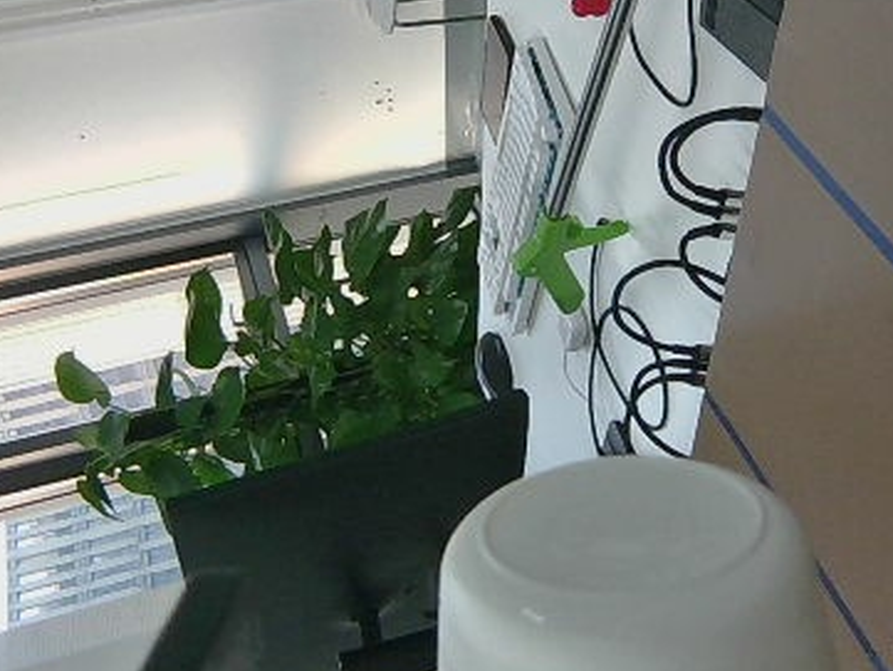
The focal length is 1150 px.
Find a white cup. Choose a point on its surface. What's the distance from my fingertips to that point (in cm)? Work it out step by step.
Where the fingertips would meet: at (586, 595), depth ≈ 16.0 cm
White cup: at (632, 625), depth ≈ 19.0 cm
Forward = object depth - fingertip depth = 19.0 - 16.0 = 3.0 cm
Right of the fingertips ≈ 1.0 cm
Down from the fingertips ≈ 1.6 cm
Distance = sqrt(forward^2 + right^2 + down^2) = sqrt(3.0^2 + 1.0^2 + 1.6^2) = 3.5 cm
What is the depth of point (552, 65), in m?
1.16
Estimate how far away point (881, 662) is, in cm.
64.4
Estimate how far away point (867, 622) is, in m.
0.65
